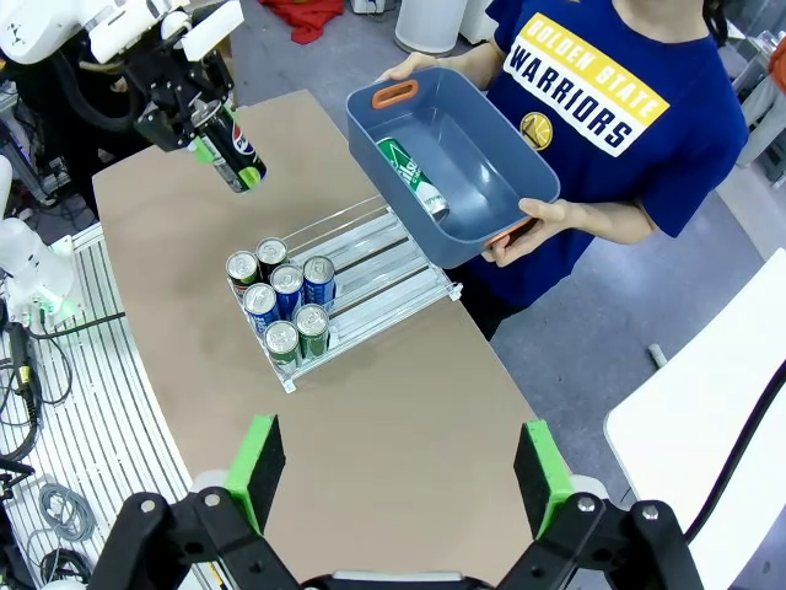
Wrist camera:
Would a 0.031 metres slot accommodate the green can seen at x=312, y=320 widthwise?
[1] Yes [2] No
[2]
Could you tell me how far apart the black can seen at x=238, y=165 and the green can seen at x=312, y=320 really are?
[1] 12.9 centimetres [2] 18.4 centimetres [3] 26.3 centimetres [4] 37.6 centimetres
[3]
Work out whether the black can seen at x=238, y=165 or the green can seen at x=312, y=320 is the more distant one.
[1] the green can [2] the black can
[1]
